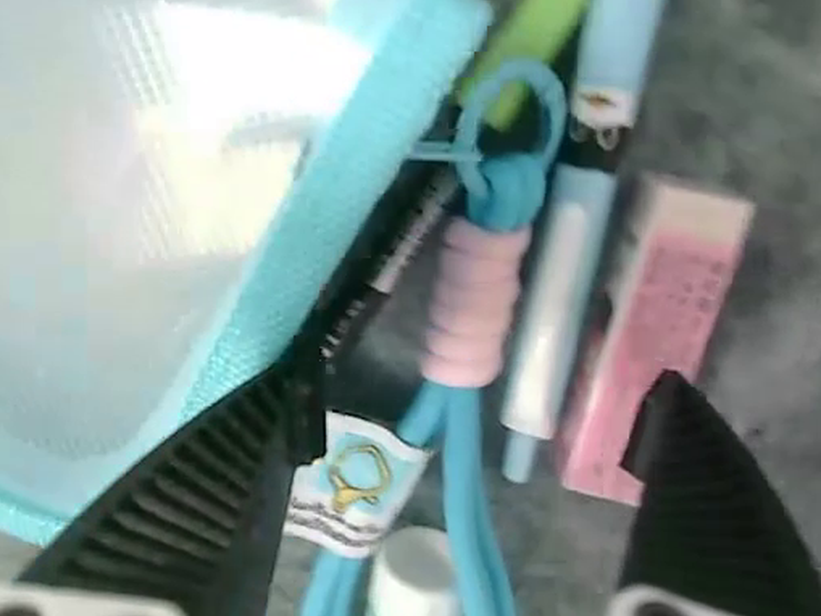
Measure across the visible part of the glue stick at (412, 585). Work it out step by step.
Physical size ≈ 1.8 cm
Opposite edges: (370, 585), (454, 585)
Size in the image = 454 − 370 = 84 px
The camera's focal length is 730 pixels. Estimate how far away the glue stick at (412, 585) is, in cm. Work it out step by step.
Depth = focal length × physical size ÷ size in the image = 730 × 1.8 ÷ 84 = 15.6 cm
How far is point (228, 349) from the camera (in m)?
0.131
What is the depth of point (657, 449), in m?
0.107
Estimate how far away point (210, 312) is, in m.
0.145
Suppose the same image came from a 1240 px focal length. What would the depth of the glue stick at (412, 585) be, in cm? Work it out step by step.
Depth = focal length × physical size ÷ size in the image = 1240 × 1.8 ÷ 84 = 26.6 cm
